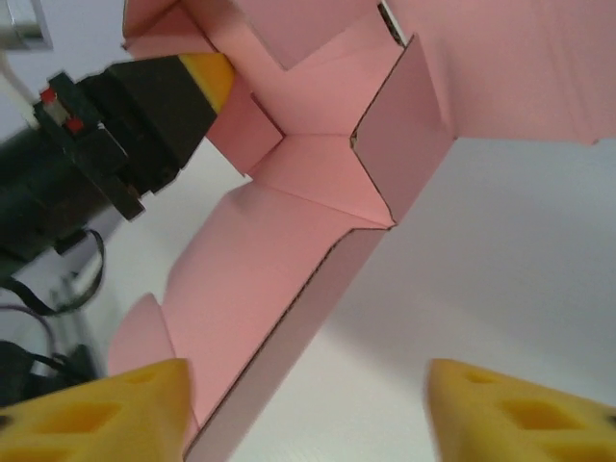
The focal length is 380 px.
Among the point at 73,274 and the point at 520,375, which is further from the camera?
the point at 73,274

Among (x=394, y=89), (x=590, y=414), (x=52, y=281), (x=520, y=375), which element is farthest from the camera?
(x=52, y=281)

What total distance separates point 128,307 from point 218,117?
37.2 cm

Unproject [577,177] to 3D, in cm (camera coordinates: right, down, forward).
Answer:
(18.5, -3.7, 25.7)

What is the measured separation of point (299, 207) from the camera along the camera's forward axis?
0.175m

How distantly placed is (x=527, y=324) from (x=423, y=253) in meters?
0.088

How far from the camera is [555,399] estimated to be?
7.0 cm

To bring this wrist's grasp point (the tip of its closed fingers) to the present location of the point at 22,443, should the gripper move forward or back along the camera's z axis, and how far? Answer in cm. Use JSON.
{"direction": "back", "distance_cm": 3.7}

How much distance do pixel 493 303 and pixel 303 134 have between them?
16.5 centimetres

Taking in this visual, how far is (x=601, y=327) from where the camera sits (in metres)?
0.209

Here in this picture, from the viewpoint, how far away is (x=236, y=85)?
0.729 ft

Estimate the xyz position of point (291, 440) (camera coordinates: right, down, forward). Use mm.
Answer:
(-14, 153, 273)

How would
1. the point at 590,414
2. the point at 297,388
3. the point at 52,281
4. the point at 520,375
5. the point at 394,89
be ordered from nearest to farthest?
the point at 590,414 → the point at 394,89 → the point at 520,375 → the point at 297,388 → the point at 52,281

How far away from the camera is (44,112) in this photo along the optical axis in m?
0.163

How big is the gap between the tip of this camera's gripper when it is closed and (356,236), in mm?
54

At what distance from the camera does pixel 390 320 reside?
0.281m

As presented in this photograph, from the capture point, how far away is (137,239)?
0.588 meters

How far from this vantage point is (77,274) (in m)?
0.666

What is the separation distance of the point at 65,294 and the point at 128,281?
18.8cm

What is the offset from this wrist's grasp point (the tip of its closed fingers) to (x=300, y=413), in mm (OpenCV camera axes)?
(-8, 101, 186)

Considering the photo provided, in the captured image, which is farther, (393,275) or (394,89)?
(393,275)

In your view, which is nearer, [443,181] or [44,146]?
[44,146]

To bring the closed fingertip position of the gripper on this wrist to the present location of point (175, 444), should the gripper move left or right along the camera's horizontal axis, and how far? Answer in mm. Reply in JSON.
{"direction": "left", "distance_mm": 30}

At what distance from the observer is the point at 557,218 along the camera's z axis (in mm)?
251

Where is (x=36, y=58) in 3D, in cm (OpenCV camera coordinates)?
(-40.0, -25.2, 54.4)

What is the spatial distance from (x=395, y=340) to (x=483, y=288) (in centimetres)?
7.1

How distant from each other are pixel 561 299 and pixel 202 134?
0.766ft
